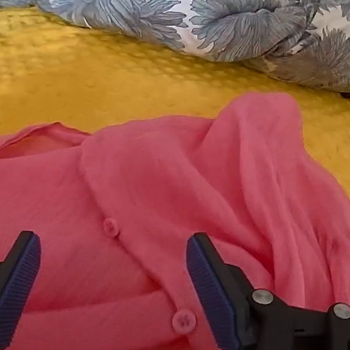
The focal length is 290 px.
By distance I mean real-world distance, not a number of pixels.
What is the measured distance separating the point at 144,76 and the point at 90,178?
0.153m

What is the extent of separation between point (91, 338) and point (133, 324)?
2.1 cm

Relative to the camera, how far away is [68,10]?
1.000ft

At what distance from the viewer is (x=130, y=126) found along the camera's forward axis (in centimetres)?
20.4

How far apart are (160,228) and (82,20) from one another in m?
0.270

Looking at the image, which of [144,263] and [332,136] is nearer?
[144,263]

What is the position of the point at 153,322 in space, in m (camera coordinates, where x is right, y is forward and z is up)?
(-0.008, 0.128, -0.070)

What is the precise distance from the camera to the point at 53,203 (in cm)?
16.8

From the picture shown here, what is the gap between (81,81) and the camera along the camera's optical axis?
26.8 cm

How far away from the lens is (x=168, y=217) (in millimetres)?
169

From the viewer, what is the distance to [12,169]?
178mm

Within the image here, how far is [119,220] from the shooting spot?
0.164 m

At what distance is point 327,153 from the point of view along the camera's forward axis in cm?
27.4

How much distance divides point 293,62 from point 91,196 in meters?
0.255

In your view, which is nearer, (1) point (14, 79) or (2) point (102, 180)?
(2) point (102, 180)

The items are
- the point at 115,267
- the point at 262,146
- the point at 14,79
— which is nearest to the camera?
the point at 115,267

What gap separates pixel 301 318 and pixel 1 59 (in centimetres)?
35.5

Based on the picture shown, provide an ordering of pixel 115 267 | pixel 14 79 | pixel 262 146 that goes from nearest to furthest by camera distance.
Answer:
pixel 115 267
pixel 262 146
pixel 14 79

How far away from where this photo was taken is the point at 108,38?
324 millimetres

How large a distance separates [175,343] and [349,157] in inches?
10.16

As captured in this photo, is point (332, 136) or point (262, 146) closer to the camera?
point (262, 146)

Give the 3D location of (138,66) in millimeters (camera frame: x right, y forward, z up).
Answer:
(-36, 298, 115)

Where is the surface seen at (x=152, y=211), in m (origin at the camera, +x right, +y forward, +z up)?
(-0.013, 0.170, -0.021)
